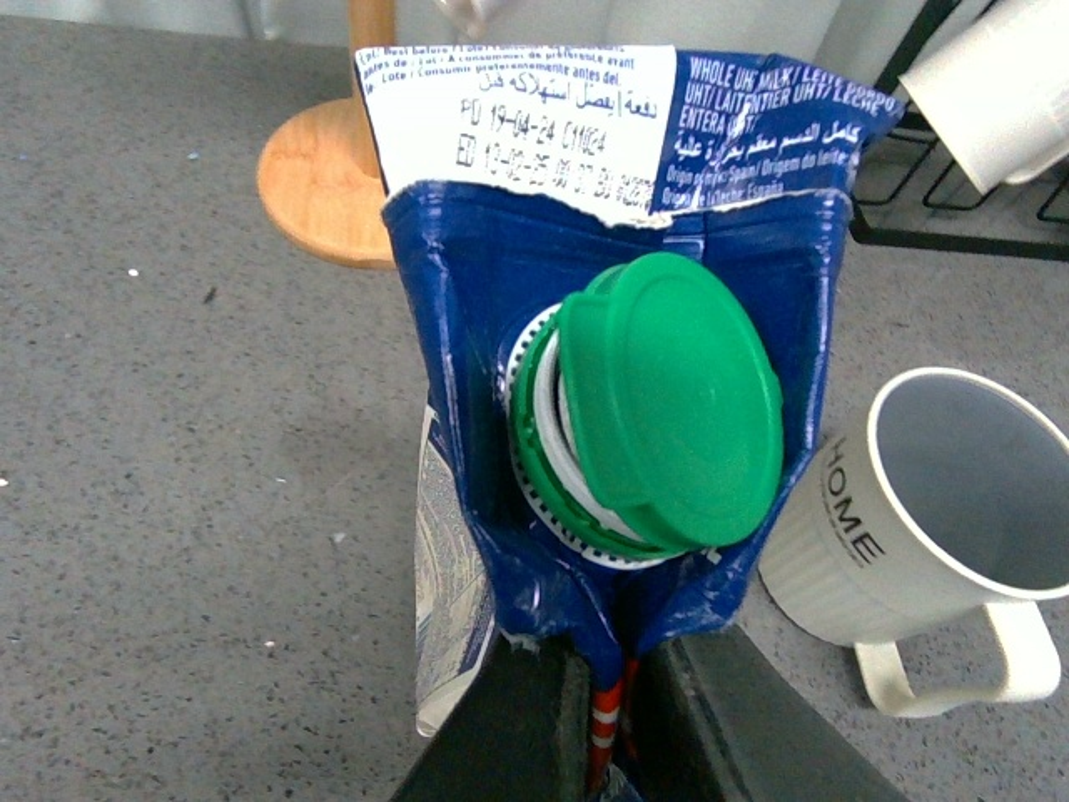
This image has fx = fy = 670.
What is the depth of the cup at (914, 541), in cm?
24.3
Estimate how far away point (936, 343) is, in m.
0.383
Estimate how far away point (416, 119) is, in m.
0.076
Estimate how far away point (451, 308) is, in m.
0.070
